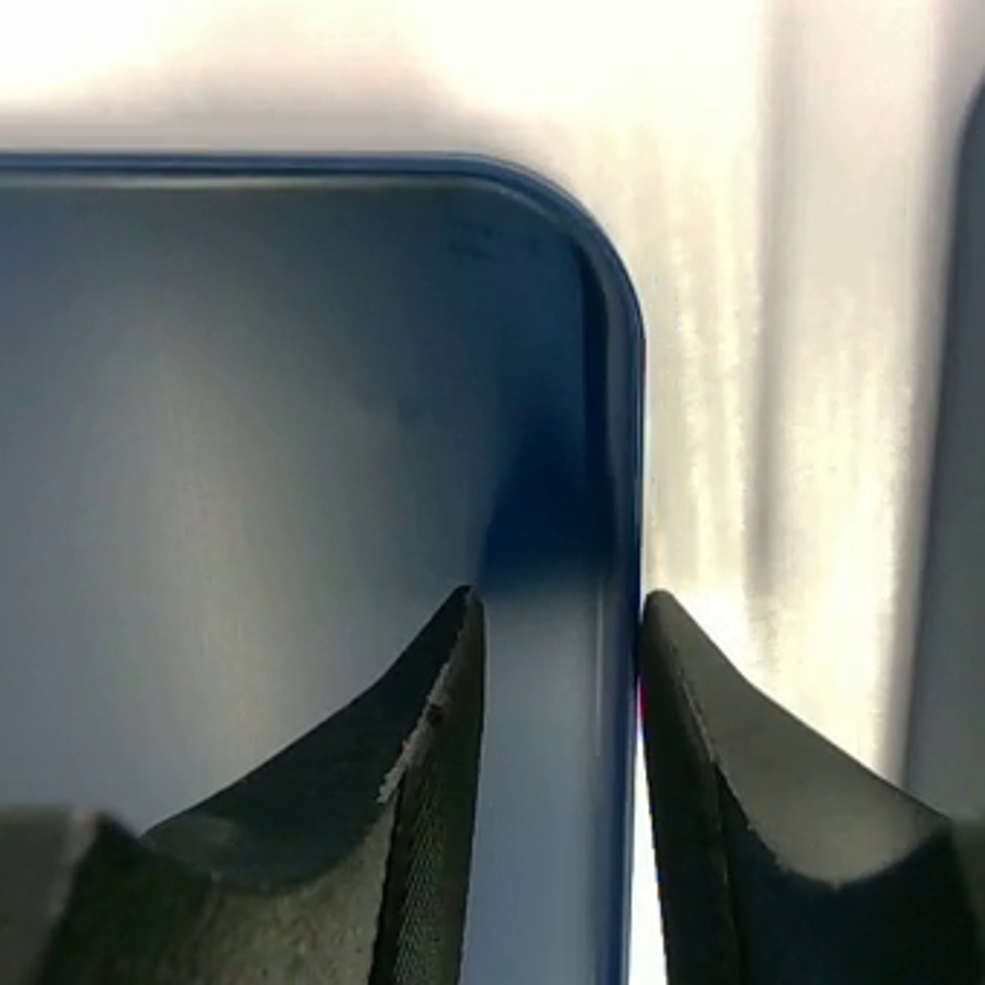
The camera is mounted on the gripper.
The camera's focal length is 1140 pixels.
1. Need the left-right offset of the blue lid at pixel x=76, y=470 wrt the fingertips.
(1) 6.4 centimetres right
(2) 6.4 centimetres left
2
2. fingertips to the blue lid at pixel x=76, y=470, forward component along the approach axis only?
1.7 centimetres.
